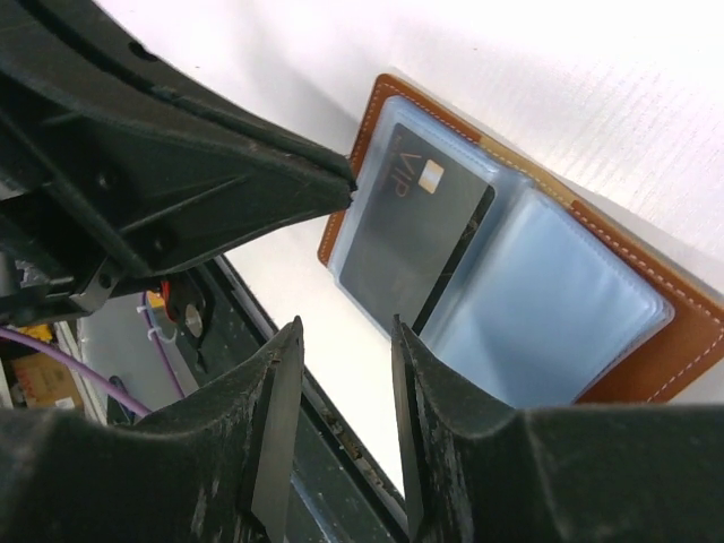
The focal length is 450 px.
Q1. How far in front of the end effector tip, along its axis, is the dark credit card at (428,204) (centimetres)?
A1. 5.2 cm

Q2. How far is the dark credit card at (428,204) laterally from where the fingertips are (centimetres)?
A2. 3.1 cm right

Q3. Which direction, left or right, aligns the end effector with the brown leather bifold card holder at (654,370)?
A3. Right

